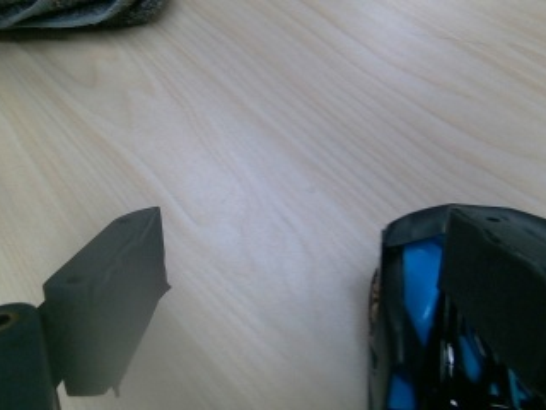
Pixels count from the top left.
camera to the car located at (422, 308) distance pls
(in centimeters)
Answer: The camera is 10.5 centimeters from the car located at (422, 308).
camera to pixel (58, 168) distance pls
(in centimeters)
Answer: The camera is 18.6 centimeters from pixel (58, 168).
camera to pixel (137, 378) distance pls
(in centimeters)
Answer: The camera is 13.9 centimeters from pixel (137, 378).
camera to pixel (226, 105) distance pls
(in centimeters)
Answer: The camera is 19.7 centimeters from pixel (226, 105).
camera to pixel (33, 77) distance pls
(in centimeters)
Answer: The camera is 21.8 centimeters from pixel (33, 77).
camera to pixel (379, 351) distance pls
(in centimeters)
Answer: The camera is 11.8 centimeters from pixel (379, 351).
